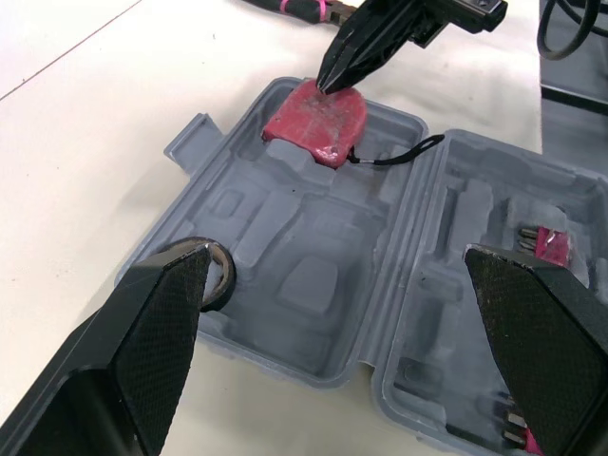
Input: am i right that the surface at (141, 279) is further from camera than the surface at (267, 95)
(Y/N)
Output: N
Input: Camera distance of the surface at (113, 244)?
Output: about 204 millimetres
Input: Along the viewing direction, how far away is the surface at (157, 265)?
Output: about 78 millimetres
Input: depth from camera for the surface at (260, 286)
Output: about 189 millimetres
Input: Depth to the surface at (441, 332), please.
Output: about 182 millimetres
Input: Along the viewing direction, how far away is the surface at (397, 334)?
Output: about 167 millimetres
